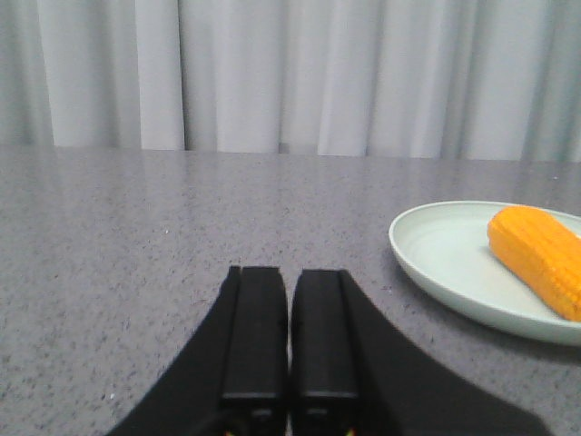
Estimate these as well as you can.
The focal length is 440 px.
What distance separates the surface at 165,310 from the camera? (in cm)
29.4
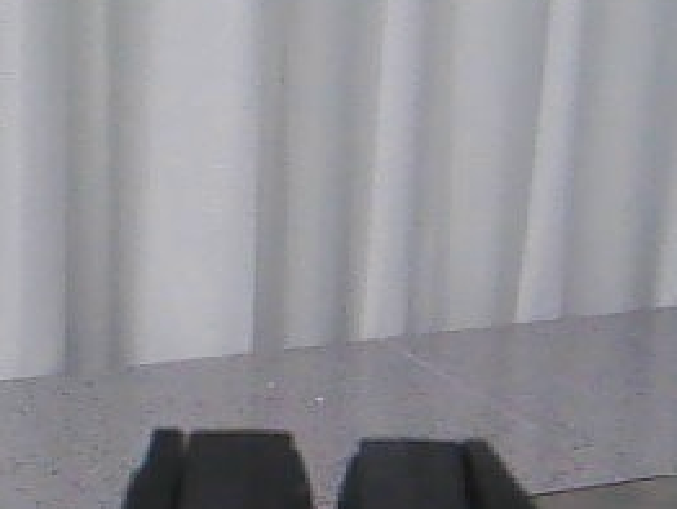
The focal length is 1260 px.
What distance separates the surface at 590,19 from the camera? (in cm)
88.6
